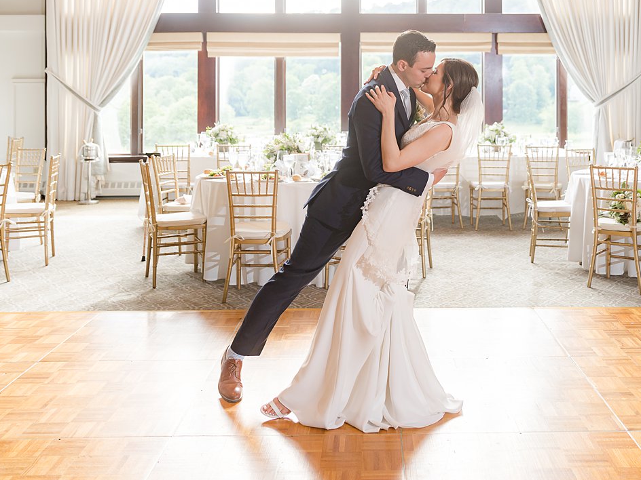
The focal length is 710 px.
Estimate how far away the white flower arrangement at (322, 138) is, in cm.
678.5
